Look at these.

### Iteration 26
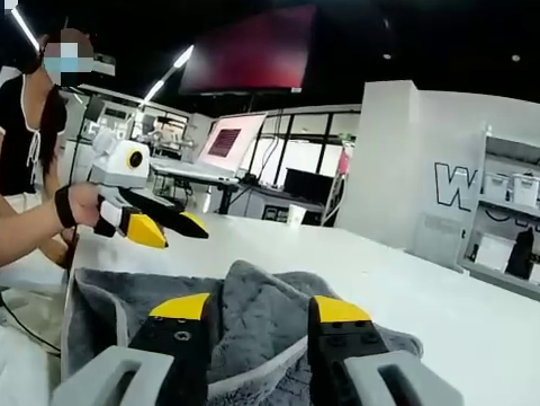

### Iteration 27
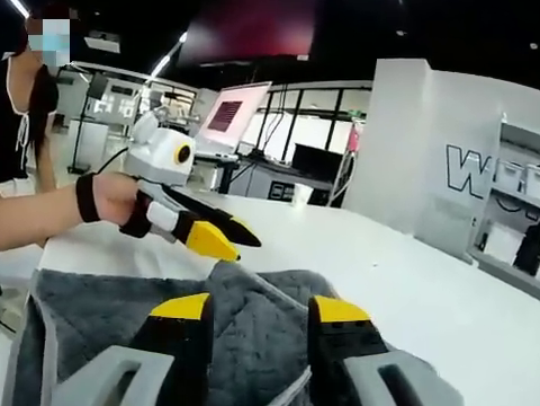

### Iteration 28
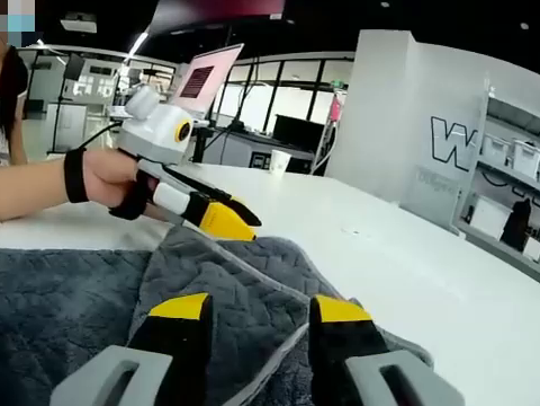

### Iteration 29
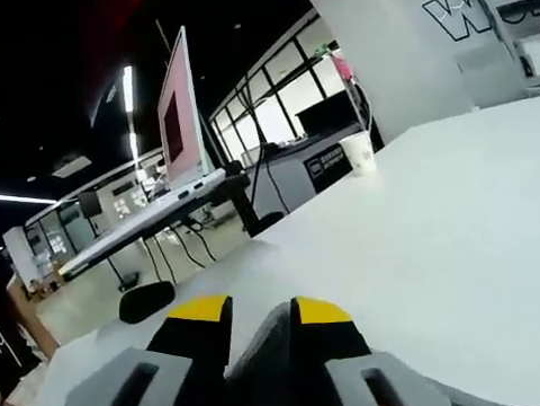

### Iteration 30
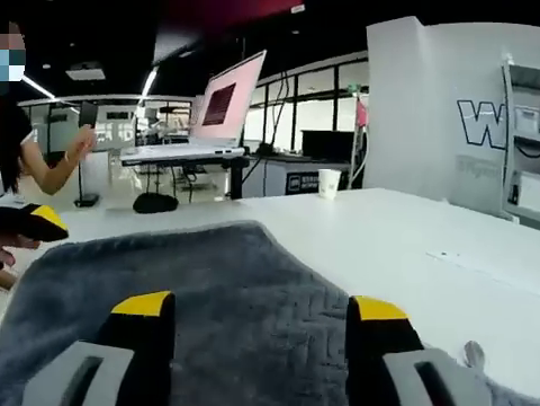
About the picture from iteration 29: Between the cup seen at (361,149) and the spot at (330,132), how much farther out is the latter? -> The spot at (330,132) sits deeper in the scene than the cup seen at (361,149), by 1.81 m.
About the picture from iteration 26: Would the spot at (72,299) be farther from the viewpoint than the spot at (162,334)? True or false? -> True
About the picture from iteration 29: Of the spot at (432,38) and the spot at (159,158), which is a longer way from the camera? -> Of the spot at (432,38) and the spot at (159,158), the more remote from the camera is the spot at (159,158).
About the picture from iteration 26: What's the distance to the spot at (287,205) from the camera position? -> The spot at (287,205) sits 2.62 m from the camera.
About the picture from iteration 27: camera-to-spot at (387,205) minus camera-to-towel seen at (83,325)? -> The additional distance from the camera to the spot at (387,205), beyond the towel seen at (83,325), is 2.30 m.
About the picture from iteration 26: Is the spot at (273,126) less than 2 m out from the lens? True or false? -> False
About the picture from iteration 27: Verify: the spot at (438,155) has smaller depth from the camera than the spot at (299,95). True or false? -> True
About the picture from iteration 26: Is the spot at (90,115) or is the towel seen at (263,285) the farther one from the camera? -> Measured from the camera, the farther of the spot at (90,115) and the towel seen at (263,285) is the spot at (90,115).
